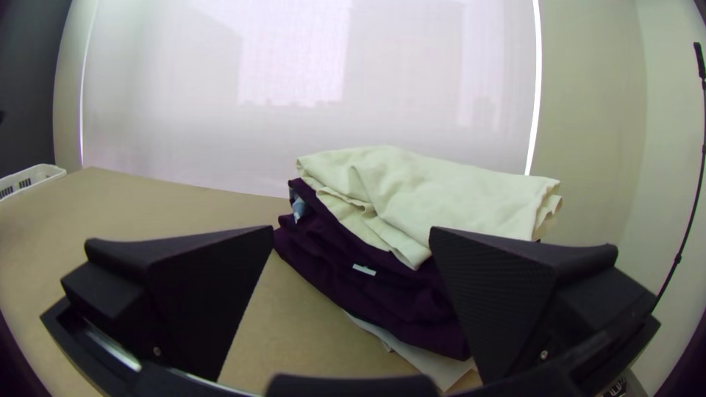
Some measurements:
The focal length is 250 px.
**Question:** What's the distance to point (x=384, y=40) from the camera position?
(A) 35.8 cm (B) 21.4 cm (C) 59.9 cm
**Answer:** (C)

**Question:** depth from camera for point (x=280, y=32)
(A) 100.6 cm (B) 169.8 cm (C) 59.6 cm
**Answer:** (C)

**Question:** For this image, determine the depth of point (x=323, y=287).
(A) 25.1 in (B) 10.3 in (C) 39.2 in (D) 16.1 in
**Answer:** (B)

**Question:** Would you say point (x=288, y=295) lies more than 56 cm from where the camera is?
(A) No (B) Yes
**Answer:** (A)

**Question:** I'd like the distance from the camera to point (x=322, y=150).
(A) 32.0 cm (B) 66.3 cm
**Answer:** (B)

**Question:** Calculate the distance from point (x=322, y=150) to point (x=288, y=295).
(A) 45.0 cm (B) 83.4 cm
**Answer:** (A)

